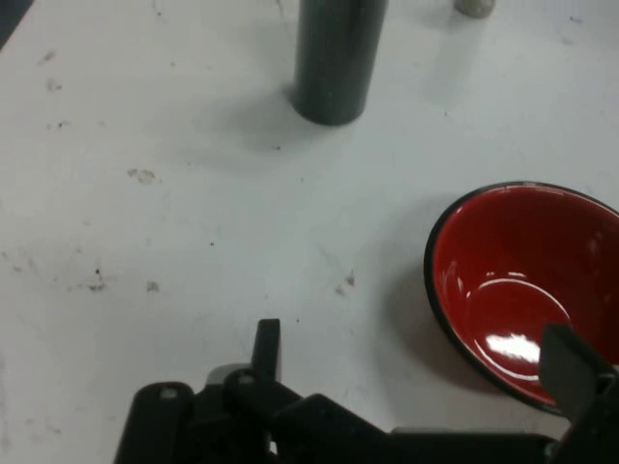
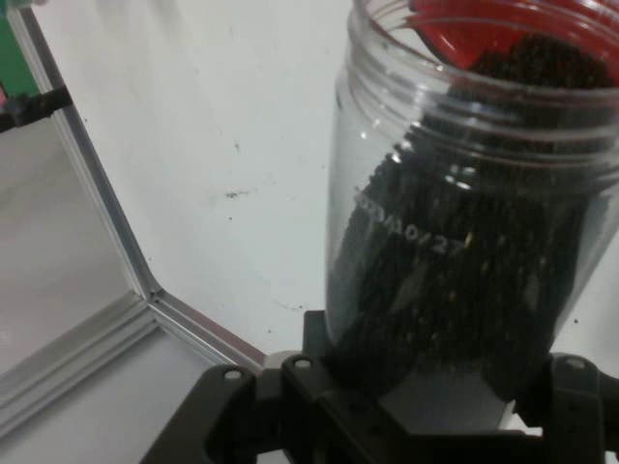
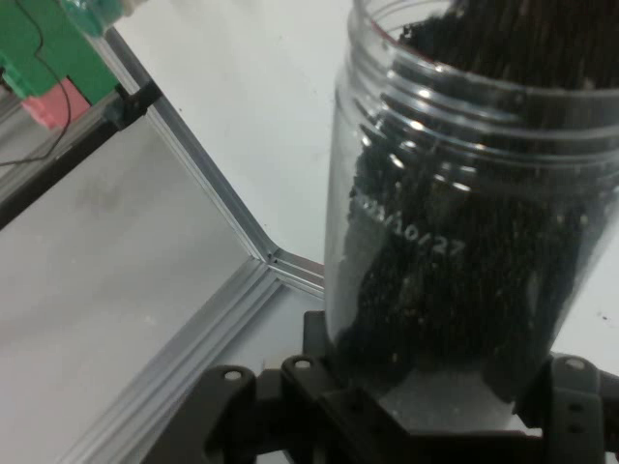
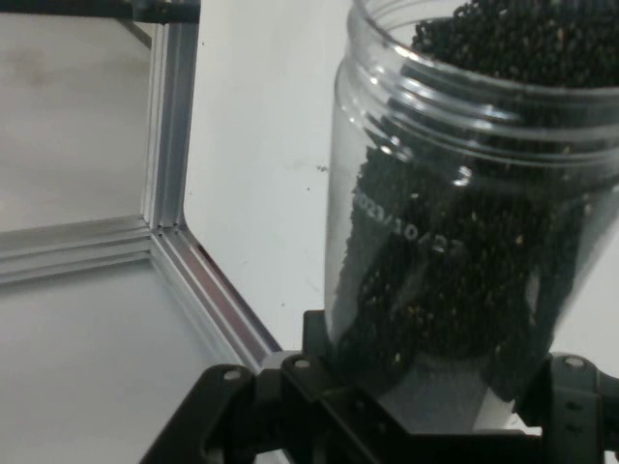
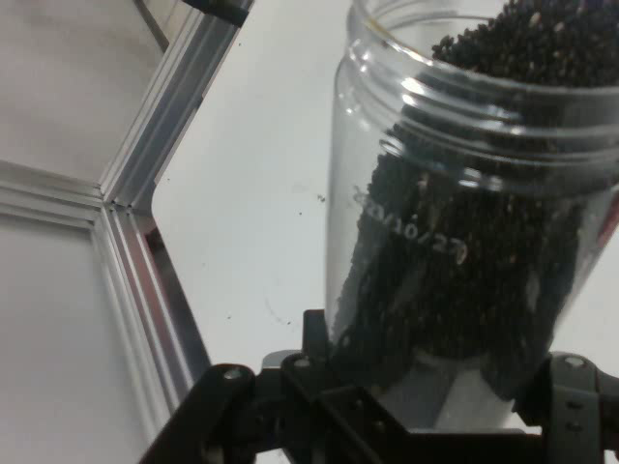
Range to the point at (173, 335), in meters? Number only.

0.827

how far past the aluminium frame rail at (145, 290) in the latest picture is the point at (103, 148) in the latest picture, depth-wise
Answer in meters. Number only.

0.416

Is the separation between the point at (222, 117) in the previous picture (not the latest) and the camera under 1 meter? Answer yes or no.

yes

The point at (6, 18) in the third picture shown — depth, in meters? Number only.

2.391

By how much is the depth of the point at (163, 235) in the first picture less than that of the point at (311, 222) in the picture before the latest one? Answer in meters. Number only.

0.139

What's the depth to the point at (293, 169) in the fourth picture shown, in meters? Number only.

0.562

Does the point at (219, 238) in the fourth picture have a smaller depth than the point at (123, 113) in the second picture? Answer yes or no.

no

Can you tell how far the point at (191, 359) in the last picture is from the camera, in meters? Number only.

0.809

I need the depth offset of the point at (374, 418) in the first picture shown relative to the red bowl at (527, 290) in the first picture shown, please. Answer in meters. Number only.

-0.055

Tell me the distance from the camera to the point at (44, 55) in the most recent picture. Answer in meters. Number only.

1.480

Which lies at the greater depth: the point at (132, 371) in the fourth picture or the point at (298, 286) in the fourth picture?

point at (132, 371) in the fourth picture

